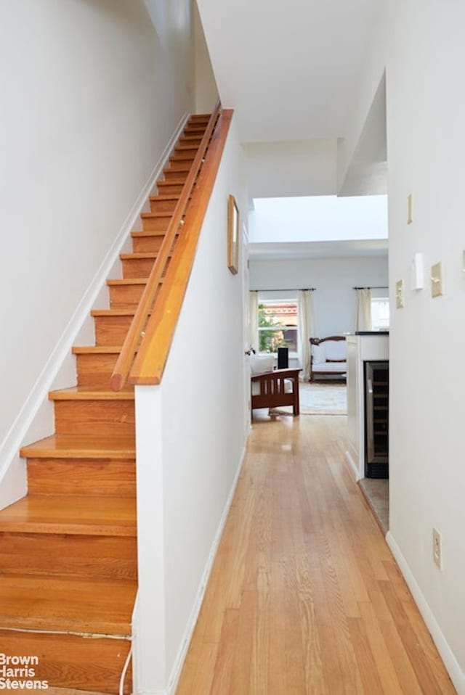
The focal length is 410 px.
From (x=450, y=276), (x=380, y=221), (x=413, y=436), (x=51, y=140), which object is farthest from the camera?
(x=380, y=221)

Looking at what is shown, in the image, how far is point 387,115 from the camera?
1.95 meters

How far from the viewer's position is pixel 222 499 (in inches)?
88.5

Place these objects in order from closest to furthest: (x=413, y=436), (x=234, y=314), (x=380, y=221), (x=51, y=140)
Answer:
(x=413, y=436), (x=51, y=140), (x=234, y=314), (x=380, y=221)

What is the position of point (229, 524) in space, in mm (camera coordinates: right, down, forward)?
(-18, 961, 2248)

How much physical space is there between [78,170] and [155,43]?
94.4 inches

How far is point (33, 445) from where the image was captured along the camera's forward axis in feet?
5.74

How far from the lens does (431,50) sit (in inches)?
53.4

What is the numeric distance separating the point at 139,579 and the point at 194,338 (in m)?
0.84

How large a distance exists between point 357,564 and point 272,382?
325cm

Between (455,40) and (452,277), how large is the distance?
2.19ft

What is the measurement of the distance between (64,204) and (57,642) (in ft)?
6.30

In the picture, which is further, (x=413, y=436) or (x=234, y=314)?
(x=234, y=314)

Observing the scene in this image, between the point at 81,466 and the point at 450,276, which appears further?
the point at 81,466

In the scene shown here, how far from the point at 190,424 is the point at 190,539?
410mm

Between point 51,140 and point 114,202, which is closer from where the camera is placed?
point 51,140

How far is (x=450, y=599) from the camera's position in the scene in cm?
127

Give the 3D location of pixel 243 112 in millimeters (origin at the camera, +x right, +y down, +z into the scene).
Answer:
(84, -1753, 3086)

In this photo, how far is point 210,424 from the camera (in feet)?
6.47

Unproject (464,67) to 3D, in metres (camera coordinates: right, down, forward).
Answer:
(0.63, -0.76, 1.13)

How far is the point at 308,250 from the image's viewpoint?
319 inches

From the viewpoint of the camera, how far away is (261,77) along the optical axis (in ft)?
8.79

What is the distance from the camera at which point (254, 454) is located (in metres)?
3.55
